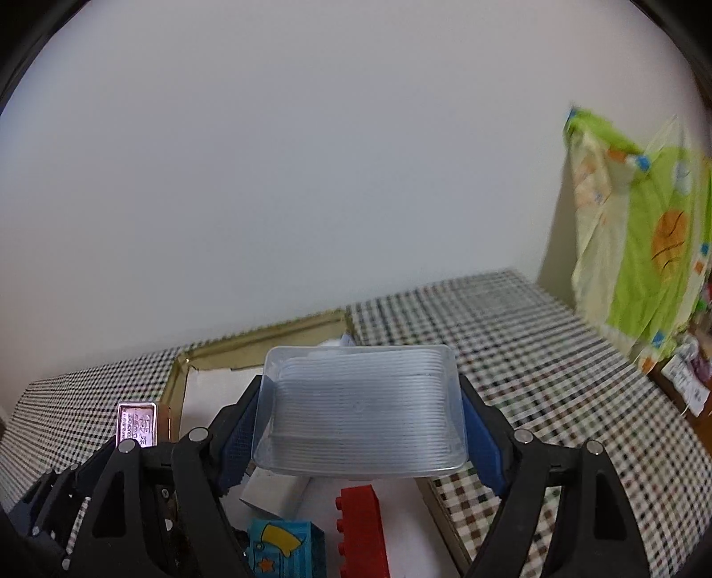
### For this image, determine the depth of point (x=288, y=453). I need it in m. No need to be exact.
0.09 metres

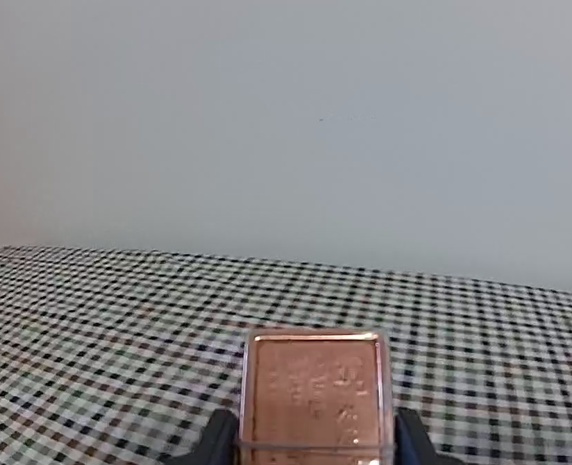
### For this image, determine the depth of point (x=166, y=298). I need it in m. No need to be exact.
0.35 metres

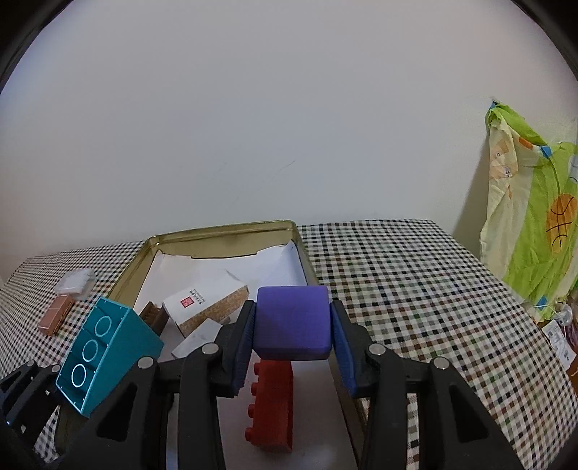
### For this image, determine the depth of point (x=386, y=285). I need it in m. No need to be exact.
0.24 metres

